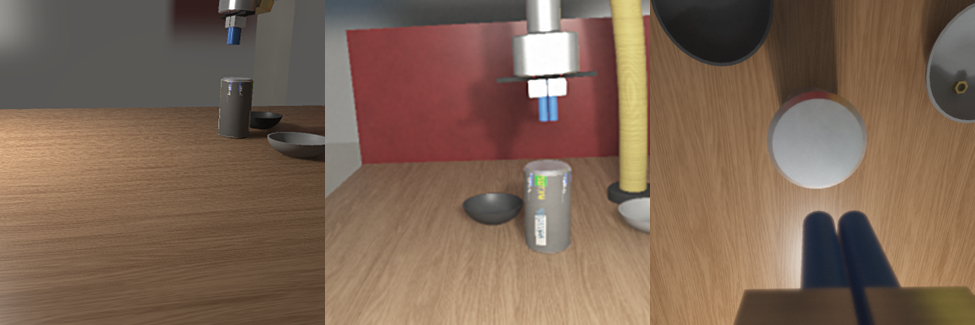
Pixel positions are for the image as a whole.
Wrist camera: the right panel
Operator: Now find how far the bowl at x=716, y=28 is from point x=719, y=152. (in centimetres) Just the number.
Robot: 13.1
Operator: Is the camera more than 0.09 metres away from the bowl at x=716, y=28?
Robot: Yes.
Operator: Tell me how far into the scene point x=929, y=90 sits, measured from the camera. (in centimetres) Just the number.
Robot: 21.8
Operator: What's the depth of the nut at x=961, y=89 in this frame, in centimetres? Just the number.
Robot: 24.1
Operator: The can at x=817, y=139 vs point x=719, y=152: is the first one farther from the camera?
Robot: No.
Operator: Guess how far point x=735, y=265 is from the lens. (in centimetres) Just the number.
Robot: 32.6
